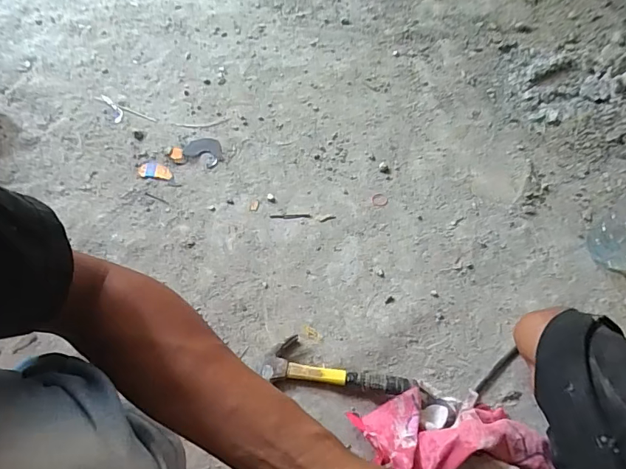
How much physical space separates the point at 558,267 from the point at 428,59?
0.59m

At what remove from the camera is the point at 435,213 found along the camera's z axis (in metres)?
0.80

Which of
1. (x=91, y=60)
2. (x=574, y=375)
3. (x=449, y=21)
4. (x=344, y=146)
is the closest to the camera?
(x=574, y=375)

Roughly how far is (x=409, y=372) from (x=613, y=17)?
3.390 feet

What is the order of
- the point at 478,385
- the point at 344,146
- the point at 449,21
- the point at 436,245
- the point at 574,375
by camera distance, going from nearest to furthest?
the point at 574,375, the point at 478,385, the point at 436,245, the point at 344,146, the point at 449,21

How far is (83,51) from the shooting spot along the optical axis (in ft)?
3.28

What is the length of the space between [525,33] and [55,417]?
1242mm

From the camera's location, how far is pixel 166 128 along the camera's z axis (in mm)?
906

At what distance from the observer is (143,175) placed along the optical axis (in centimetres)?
84.8

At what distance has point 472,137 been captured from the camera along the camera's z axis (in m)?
0.90

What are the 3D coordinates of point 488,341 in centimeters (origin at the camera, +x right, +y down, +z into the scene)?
(27.5, 16.9, 67.4)

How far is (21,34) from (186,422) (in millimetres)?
1113

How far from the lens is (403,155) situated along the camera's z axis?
2.887ft

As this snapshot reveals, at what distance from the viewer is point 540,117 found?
91.8cm

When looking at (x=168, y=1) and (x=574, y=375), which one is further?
(x=168, y=1)

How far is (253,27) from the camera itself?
1.10 metres

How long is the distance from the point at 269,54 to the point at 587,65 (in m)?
0.74

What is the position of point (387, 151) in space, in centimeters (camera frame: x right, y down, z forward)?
(15.4, -17.3, 88.8)

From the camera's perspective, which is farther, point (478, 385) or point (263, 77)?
point (263, 77)

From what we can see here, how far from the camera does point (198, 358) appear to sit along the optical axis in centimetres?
30.5

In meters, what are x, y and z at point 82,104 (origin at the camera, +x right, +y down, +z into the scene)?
(-0.501, -0.282, 0.915)

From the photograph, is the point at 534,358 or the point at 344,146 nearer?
the point at 534,358

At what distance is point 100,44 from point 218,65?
0.29 meters
